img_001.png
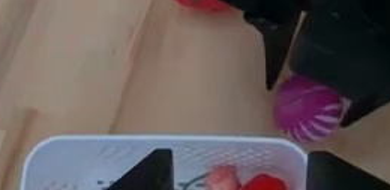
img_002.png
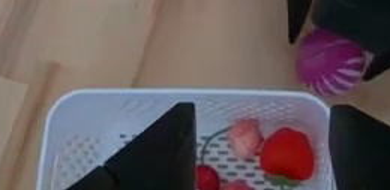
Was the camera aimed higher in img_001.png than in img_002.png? yes
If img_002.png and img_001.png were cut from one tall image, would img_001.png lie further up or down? up
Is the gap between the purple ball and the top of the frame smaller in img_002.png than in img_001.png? yes
